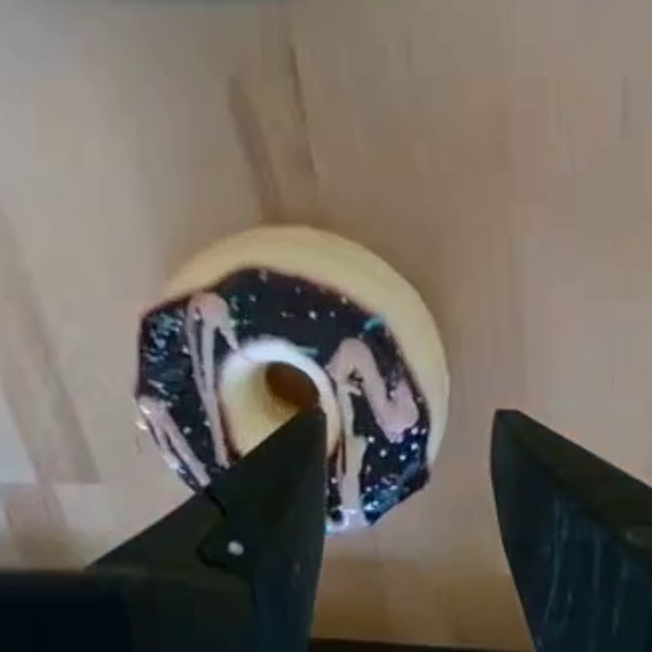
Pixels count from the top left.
Input: Move the end effector until it points at the mini donut at (289,328) — how far in each direction, sideways and vertical, in millimetres? Roughly is fine.
Output: left: 25mm / up: 9mm
Input: What's the depth to the mini donut at (289,328), in millimetres? Roughly is fine.
Output: approx. 142mm
